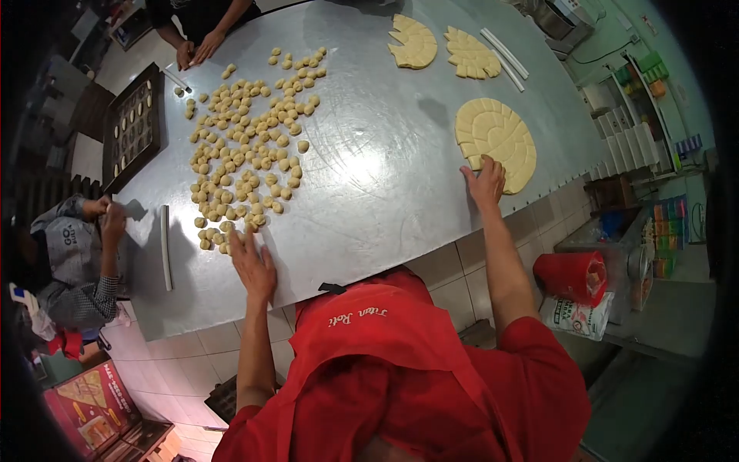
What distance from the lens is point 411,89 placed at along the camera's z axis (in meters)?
0.63

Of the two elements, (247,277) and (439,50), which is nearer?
(247,277)

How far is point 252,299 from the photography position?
49.1 centimetres

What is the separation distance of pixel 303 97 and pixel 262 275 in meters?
0.51

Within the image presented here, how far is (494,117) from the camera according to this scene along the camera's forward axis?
2.055 ft

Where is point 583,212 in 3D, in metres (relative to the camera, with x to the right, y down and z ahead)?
(1.960, -0.117, 1.414)

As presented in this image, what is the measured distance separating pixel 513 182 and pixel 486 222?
0.22 m

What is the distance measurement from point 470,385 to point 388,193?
499 mm

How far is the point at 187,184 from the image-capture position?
568 millimetres

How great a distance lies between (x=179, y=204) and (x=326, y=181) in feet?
1.54

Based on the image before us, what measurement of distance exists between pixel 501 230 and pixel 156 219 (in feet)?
3.24

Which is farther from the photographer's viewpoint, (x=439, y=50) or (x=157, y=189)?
(x=439, y=50)

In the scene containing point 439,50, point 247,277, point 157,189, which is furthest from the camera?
point 439,50

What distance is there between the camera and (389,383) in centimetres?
20.3

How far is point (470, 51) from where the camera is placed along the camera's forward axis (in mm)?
635

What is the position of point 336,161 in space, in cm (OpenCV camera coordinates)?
(-7.1, -16.7, 60.6)

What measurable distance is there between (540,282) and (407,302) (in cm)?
174.0

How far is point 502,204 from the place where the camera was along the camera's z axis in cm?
62.1

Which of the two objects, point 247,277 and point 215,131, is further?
point 215,131

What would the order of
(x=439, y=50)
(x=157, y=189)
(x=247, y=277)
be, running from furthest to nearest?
(x=439, y=50)
(x=157, y=189)
(x=247, y=277)

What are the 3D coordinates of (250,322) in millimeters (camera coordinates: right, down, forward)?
(-252, 217, 456)

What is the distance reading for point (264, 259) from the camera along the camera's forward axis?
21.47 inches

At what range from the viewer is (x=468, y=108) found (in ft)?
2.07
